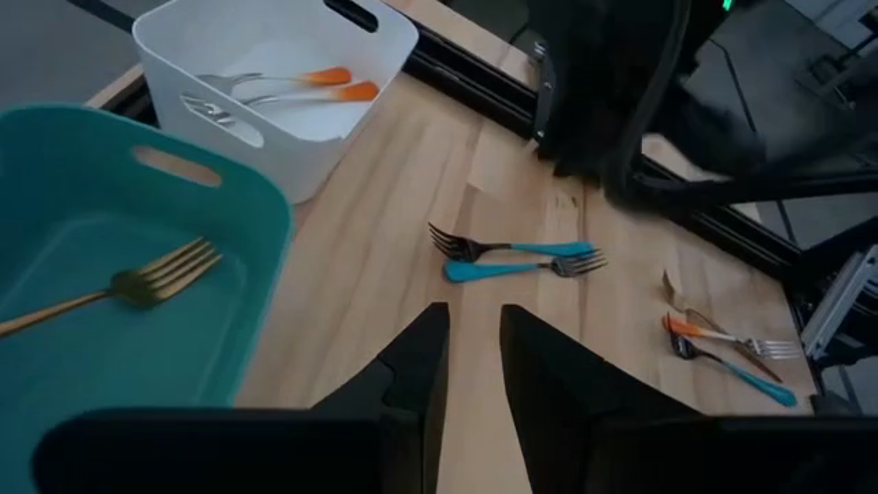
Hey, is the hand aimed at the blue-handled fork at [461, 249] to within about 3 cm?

Nope.

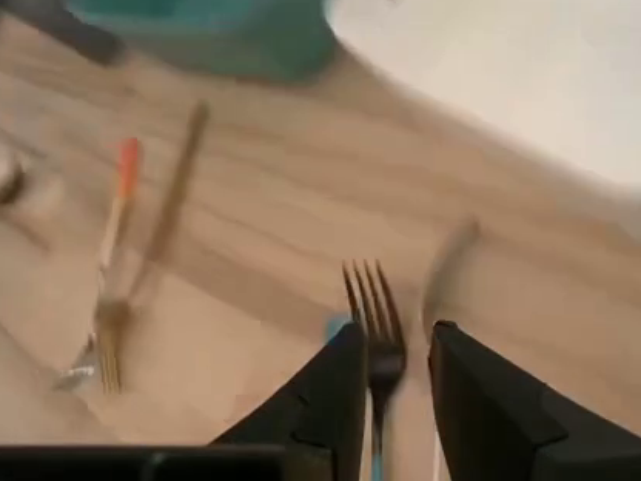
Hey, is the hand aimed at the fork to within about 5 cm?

Nope.

